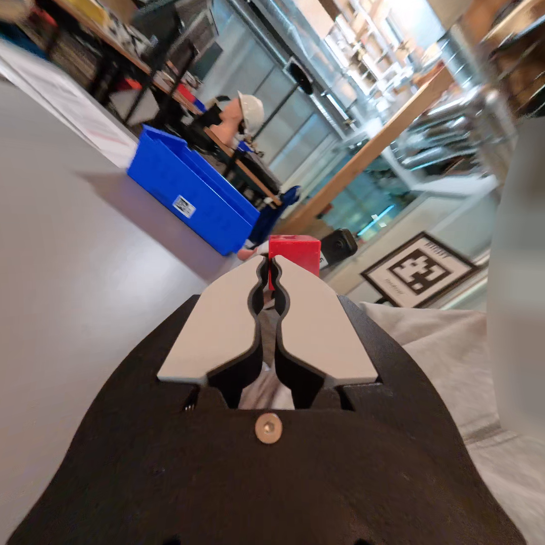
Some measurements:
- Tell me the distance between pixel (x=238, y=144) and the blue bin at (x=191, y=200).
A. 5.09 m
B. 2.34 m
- B.
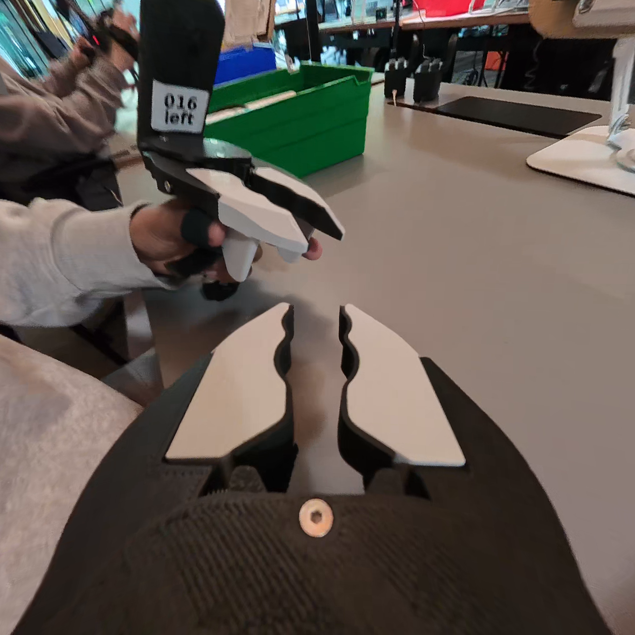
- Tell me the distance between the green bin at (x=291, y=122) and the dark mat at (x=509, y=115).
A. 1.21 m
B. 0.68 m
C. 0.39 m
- C.
